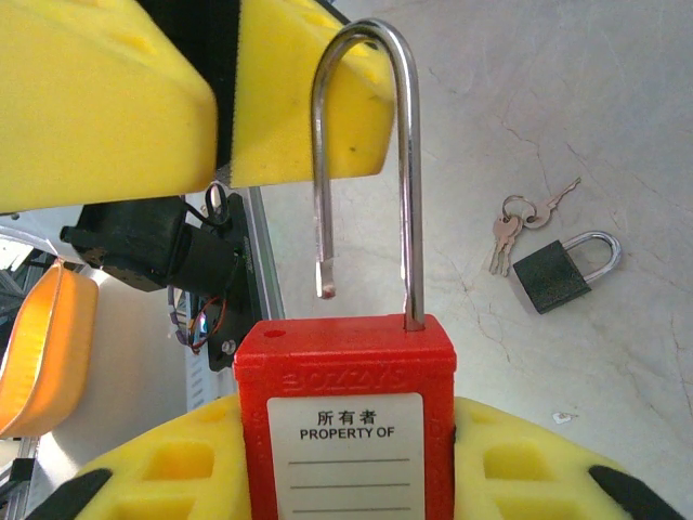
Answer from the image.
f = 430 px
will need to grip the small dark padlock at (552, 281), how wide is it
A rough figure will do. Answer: 1 in
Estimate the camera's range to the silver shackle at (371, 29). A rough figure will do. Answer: 3 in
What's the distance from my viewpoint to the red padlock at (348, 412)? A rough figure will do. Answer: 3 in
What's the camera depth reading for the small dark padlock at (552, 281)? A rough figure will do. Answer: 9 in
